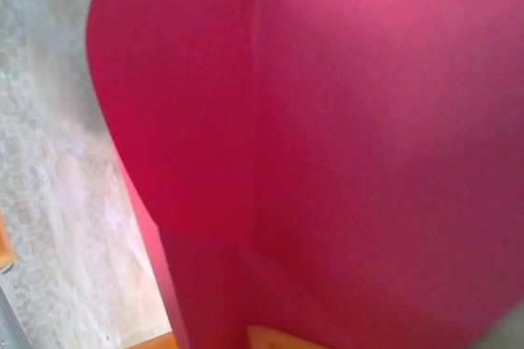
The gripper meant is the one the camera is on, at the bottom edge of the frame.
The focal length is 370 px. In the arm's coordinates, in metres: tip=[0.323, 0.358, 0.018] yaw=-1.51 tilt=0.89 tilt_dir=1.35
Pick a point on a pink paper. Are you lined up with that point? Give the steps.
Pink paper: pixel (318, 129)
Where the gripper would land if lowered vertically: (249, 331)
Error right in the image ≈ 0.021 m
Error up in the image ≈ 0.054 m
Image right, in the arm's axes = (cos(yaw), sin(yaw)) = (cos(-1.51), sin(-1.51)) = (0.061, -0.998)
Image up, in the arm's axes = (-sin(yaw), cos(yaw)) = (0.998, 0.061)
Move = error right · image right + error up · image up = 0.021 · (0.061, -0.998) + 0.054 · (0.998, 0.061) = (0.055, -0.018) m
Goal = tip + move = (0.323, 0.358) + (0.055, -0.018) = (0.378, 0.340) m
Distance to move = √(0.055² + (-0.018)²) = 0.058 m
Lined up (within 0.02 m)? 0.058 ≥ 0.02, so no
